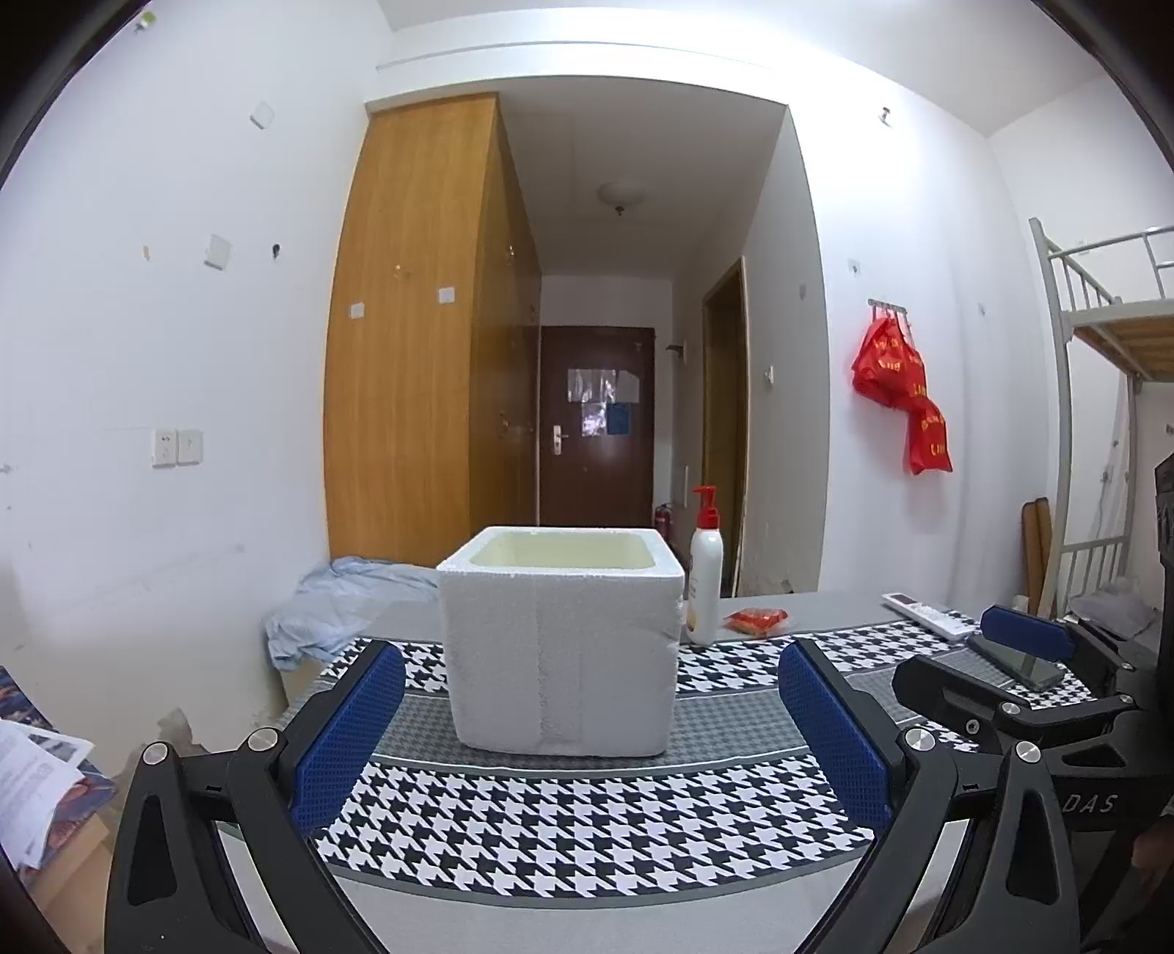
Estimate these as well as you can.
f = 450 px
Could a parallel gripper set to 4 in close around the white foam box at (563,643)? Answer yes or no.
No.
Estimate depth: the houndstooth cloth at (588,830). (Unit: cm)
I'd estimate 25.2 cm.
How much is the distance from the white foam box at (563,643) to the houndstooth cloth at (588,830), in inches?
Straight line: 5.5 in.
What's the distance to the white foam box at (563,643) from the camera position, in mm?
The depth is 316 mm.
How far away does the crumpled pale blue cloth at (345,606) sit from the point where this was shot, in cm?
Depth: 122.2 cm.
